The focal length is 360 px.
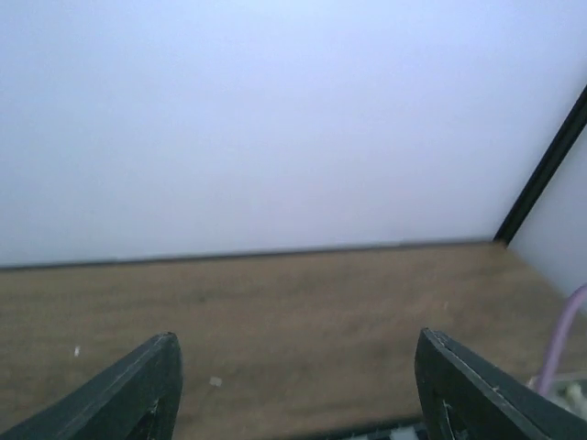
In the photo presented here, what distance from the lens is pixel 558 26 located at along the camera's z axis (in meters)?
0.63

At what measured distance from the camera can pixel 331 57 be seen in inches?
21.25

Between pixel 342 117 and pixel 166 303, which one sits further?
pixel 342 117

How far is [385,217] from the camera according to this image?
77.3 centimetres

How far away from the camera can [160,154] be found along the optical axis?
54.6 cm

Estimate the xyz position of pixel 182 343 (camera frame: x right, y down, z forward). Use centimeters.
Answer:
(-15.9, 16.6, 49.5)

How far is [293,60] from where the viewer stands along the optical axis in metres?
0.53

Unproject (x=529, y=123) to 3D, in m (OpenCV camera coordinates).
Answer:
(0.485, -0.208, 0.741)

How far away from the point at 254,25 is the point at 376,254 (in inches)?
19.00

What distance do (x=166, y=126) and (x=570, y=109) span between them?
2.659 ft

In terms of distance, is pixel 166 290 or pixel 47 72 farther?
pixel 166 290

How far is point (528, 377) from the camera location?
1.788 feet

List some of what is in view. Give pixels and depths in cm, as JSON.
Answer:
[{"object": "wooden table", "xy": [303, 303], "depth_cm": 59.8}]

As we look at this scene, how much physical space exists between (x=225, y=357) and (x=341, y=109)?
1.386ft

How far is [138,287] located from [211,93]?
0.32m

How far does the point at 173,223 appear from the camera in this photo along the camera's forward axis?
62.3cm

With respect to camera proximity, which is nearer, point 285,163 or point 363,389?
point 363,389

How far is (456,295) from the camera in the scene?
27.10 inches
